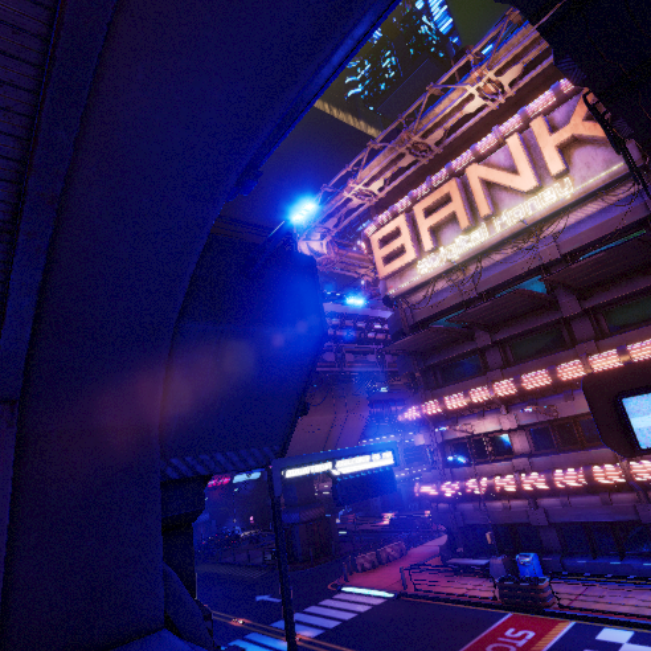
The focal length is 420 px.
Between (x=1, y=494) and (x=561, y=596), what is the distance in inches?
816

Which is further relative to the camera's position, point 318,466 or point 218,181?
point 318,466

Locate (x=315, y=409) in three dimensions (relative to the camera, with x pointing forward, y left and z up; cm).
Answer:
(3694, 79, -719)

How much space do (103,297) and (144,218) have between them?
1.81 m

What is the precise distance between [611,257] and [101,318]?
18.2 metres

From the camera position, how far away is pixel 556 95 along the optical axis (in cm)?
2104

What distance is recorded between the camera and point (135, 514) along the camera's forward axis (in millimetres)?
8744

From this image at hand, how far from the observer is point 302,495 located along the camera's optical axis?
1483 inches

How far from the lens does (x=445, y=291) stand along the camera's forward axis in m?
26.6

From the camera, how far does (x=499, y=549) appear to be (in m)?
23.4

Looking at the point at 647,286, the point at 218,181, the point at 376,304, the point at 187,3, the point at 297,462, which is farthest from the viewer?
the point at 376,304

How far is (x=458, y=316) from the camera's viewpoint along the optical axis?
21.1m

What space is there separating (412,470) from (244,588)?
28876 millimetres

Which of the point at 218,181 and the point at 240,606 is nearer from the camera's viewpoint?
the point at 218,181

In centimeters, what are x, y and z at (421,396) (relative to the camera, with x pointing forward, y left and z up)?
(2728, -622, -451)

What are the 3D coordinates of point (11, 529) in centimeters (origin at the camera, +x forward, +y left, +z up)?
(756, 535, -348)

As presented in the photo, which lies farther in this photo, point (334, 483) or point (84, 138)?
point (334, 483)

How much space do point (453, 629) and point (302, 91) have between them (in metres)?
20.2

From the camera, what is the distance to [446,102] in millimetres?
22623

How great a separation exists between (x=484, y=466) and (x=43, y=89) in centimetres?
2503

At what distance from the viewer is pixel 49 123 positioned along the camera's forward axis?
4.93 m

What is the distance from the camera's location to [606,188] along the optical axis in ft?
63.3

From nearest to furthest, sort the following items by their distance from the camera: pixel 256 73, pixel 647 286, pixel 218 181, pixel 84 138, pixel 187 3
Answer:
1. pixel 187 3
2. pixel 256 73
3. pixel 84 138
4. pixel 218 181
5. pixel 647 286
